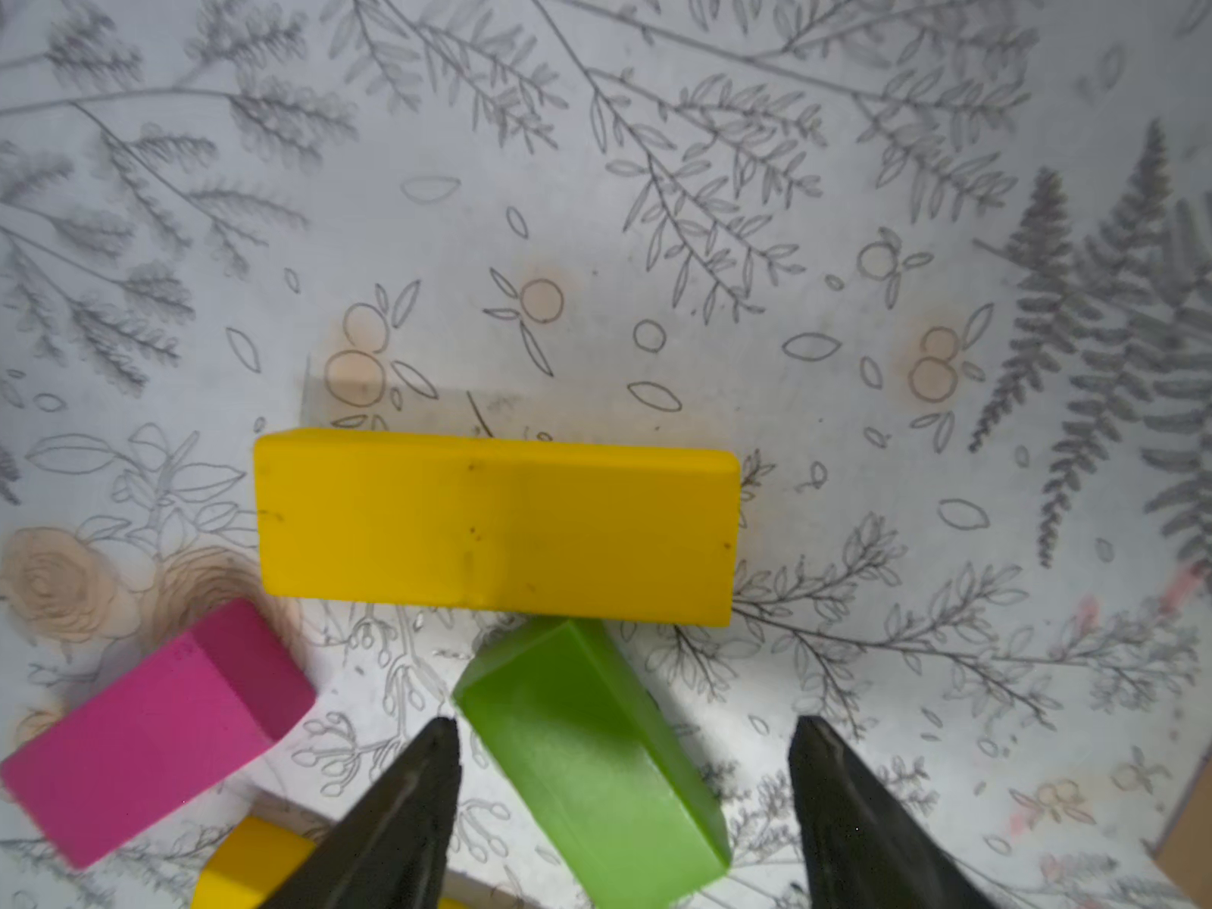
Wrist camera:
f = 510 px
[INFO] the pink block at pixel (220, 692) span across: 0.028m
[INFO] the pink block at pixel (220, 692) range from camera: 0.105m
